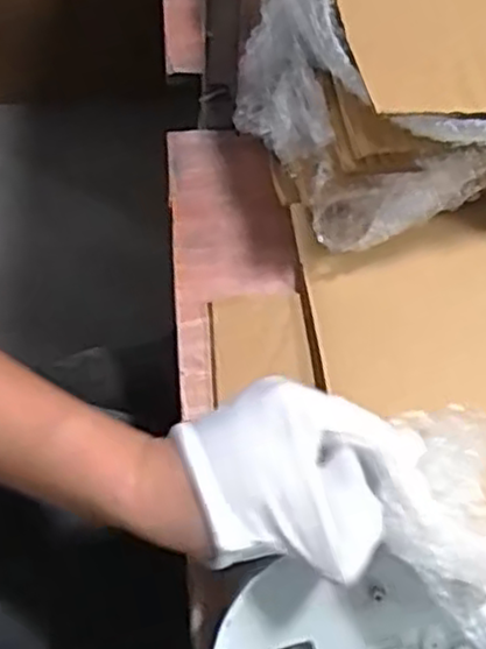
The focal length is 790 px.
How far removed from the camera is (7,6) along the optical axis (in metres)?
1.02

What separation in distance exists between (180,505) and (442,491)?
11.5 cm

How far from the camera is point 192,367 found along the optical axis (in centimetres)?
45.6

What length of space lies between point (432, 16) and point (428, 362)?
20.4 cm

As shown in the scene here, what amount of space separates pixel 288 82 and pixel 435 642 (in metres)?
0.29

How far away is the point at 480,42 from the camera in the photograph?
1.572 feet

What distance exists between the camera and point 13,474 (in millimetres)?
364

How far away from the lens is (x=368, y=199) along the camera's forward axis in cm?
43.0

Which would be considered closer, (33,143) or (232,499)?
(232,499)

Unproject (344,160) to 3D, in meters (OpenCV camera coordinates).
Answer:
(0.052, -0.085, 0.403)

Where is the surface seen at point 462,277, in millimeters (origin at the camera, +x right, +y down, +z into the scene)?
(126, -28, 463)

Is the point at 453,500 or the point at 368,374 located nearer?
the point at 453,500

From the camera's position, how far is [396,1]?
442 millimetres

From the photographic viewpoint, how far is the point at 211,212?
0.48 metres

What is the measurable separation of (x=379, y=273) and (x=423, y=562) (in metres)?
0.18

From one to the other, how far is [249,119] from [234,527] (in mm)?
244

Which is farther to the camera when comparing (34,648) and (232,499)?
(34,648)

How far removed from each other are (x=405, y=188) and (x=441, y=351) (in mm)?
97

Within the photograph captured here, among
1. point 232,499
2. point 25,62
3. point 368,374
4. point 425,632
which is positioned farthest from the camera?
point 25,62

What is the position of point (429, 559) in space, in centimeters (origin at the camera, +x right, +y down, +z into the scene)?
(7.3, 9.1, 33.0)

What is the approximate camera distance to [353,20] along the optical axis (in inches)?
17.16

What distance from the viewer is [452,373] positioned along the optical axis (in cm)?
45.5

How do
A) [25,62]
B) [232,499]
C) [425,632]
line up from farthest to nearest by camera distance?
1. [25,62]
2. [425,632]
3. [232,499]
